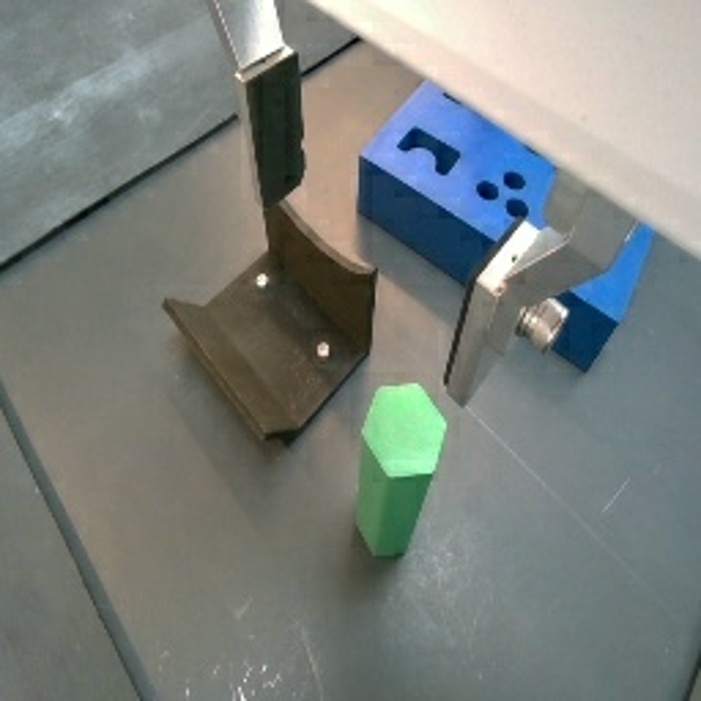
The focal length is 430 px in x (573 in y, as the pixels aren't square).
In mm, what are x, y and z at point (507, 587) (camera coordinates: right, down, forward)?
(105, 113, 268)

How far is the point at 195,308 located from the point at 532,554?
10.99 inches

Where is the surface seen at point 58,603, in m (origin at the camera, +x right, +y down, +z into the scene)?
(-0.162, 0.109, 0.242)

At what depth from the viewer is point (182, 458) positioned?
30.4 centimetres

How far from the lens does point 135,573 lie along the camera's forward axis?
0.270m

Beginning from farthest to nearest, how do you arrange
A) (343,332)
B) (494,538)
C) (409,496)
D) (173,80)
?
(173,80) → (343,332) → (494,538) → (409,496)

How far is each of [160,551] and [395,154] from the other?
29.8 cm

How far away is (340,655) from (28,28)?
46.8cm

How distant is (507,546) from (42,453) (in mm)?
329

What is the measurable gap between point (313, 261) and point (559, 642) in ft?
0.823

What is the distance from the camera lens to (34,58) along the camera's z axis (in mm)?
383

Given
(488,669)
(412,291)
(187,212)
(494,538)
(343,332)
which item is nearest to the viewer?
(488,669)

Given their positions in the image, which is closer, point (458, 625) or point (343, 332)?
point (458, 625)

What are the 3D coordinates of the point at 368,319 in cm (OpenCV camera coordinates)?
(1.9, -1.7, 31.2)

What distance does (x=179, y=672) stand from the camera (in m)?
0.247

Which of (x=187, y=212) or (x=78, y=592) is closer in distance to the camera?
(x=78, y=592)

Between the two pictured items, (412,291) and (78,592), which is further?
(412,291)

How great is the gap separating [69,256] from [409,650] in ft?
1.236

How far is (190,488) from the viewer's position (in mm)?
294

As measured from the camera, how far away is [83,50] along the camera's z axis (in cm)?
40.2

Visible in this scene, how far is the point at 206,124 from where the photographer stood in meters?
0.460

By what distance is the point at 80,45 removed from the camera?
40.1 cm

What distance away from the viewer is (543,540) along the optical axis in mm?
281
